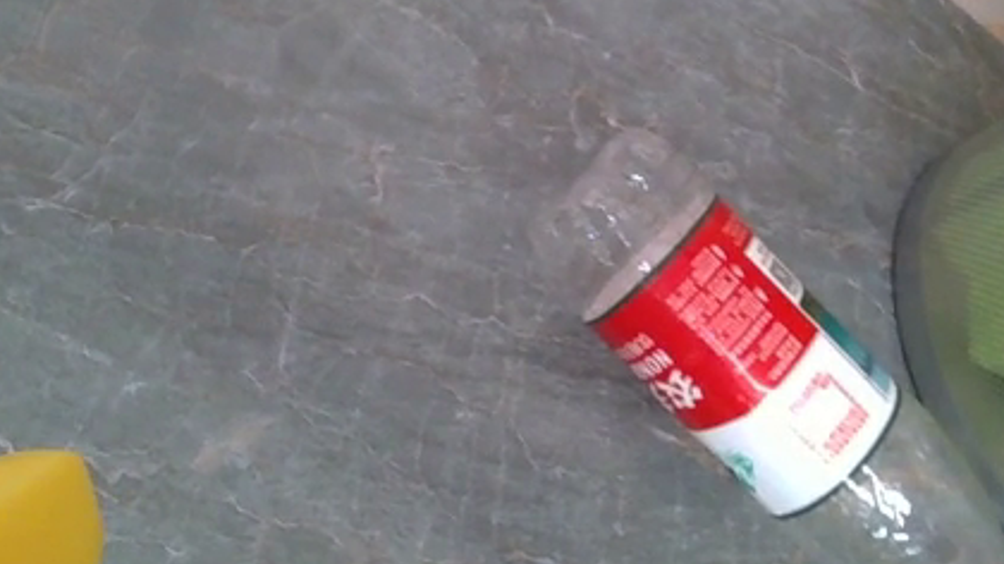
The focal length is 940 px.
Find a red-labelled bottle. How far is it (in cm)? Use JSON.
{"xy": [735, 347], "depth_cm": 29.5}
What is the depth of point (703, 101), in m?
0.41
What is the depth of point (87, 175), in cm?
28.9
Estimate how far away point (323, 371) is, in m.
0.29
